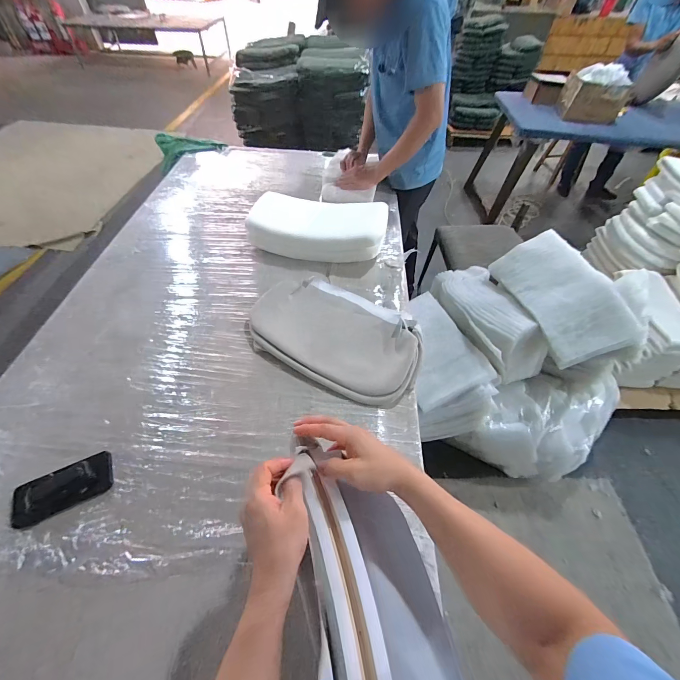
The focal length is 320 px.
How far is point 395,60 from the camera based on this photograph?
3.345 ft

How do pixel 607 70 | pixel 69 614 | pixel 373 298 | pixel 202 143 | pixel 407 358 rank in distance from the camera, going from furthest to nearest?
pixel 607 70
pixel 202 143
pixel 373 298
pixel 407 358
pixel 69 614

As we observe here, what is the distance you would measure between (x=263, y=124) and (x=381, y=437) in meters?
2.23

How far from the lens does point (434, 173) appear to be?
134.8cm

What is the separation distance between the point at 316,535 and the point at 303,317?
0.57 m

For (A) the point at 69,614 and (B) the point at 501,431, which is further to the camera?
(B) the point at 501,431

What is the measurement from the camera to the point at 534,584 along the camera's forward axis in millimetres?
347

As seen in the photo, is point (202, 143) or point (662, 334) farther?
point (202, 143)

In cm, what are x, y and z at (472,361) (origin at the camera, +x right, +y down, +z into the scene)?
(48.9, 8.0, 117.7)

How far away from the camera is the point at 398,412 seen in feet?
2.46

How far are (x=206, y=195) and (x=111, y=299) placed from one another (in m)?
0.60

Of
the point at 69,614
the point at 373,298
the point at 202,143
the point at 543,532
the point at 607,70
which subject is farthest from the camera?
the point at 607,70

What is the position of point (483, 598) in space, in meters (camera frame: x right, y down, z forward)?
(0.161, 0.290, 0.358)

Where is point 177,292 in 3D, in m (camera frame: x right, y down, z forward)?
(-0.484, -0.143, 0.951)

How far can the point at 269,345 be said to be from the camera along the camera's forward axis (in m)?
0.84

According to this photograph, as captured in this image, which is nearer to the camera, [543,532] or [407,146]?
[407,146]

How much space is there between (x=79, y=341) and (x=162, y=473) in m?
0.46

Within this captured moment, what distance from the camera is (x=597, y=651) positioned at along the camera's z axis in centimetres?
27.7

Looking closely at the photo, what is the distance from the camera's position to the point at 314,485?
17.53 inches

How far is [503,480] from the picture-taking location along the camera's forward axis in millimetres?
1319

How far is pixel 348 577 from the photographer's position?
38.7cm

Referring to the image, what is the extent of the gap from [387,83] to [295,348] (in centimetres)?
98.7

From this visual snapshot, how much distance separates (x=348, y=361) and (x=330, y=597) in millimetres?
499
